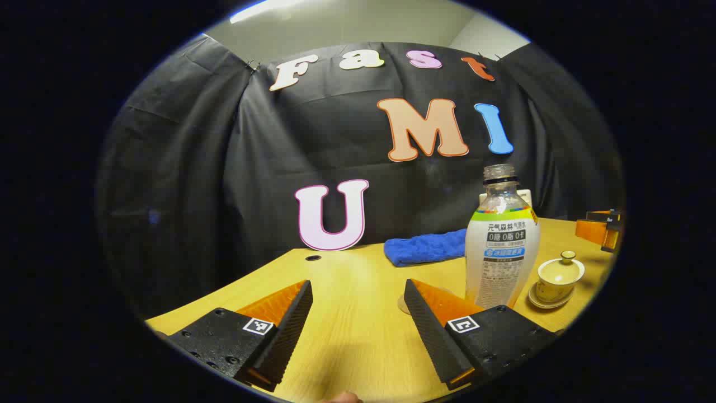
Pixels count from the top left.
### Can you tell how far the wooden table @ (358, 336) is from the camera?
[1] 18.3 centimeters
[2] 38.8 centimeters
[1]

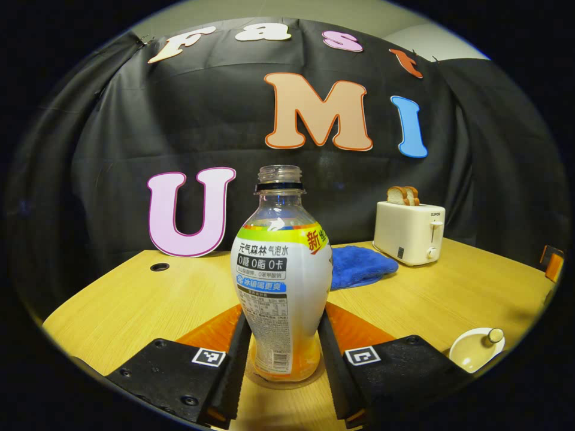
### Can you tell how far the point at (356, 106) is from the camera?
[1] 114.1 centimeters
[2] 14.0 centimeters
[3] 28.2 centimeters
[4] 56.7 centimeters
[4]

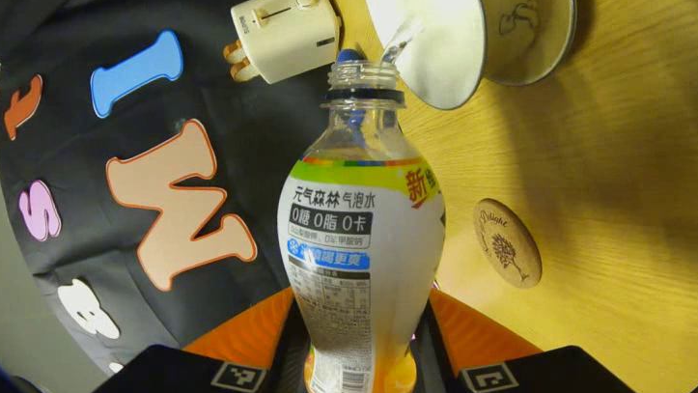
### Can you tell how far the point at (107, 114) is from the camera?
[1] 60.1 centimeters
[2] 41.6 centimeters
[1]

